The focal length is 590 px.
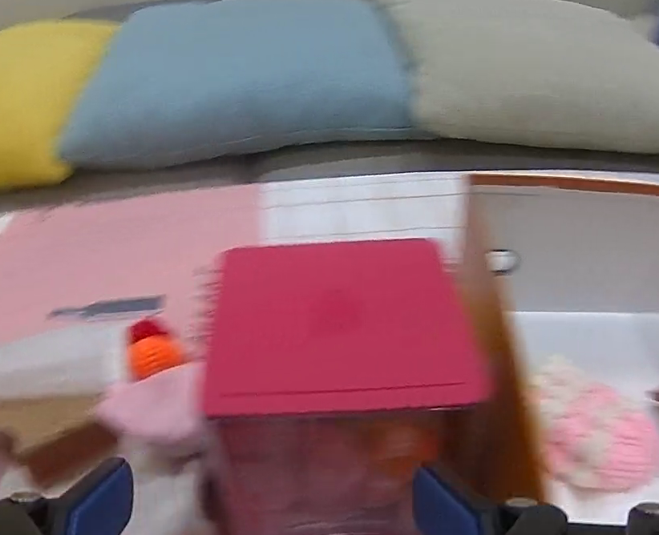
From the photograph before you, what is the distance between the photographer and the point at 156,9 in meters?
0.875

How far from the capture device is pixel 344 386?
0.769 ft

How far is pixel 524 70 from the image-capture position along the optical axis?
25.57 inches

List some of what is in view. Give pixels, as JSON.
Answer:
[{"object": "red-lidded clear box", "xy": [341, 381]}]

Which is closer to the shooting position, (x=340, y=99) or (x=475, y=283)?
(x=475, y=283)

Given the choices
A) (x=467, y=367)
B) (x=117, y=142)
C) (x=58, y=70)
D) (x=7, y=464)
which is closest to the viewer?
(x=467, y=367)

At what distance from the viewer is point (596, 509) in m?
0.283

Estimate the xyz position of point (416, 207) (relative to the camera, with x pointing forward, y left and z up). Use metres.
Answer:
(0.578, -0.084, 0.059)

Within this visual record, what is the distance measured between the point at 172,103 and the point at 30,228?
21.1 cm

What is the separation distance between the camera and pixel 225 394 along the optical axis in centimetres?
23.2

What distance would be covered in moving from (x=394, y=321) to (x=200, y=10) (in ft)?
2.406

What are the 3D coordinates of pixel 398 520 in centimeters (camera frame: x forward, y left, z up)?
(27.7, -3.6, -12.4)

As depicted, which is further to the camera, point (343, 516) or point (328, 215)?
point (328, 215)

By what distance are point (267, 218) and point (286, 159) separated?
5.81 inches

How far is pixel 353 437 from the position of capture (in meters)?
0.245

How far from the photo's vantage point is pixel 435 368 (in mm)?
240

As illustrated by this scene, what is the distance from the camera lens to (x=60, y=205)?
0.651 metres

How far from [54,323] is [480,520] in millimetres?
441
